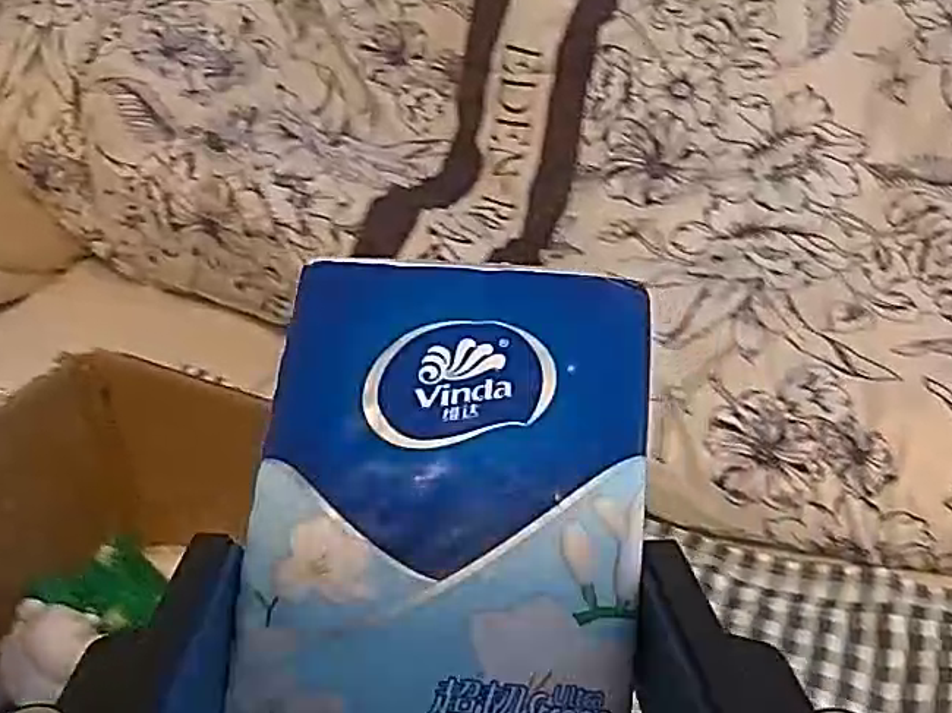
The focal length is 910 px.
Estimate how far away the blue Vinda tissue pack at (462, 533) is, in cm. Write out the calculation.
Physical size: about 4.4 cm
Endpoints: (250, 516), (638, 548)
Size in pixels = sqrt((638 - 250)^2 + (548 - 516)^2) = 389 px
Distance from the camera = focal length * physical size / size in pixels = 910 * 4.4 / 389 = 10.3 cm
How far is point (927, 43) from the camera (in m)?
0.652
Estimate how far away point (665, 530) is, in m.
0.521
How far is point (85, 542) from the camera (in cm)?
47.5
